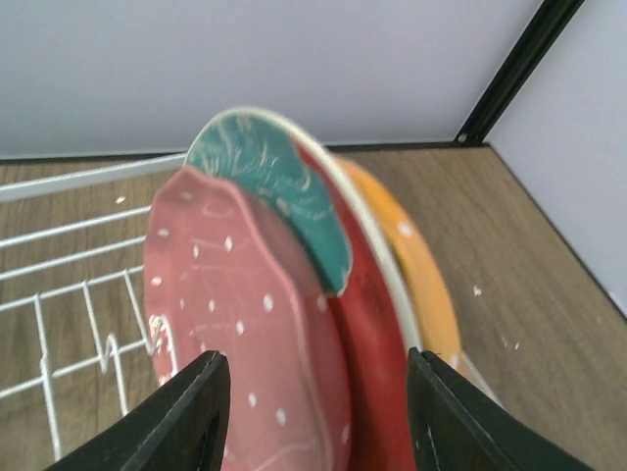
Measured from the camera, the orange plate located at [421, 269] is 14.7 cm away.
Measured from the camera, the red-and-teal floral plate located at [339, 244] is 14.3 cm away.
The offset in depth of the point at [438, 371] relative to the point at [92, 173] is -29.0 cm.
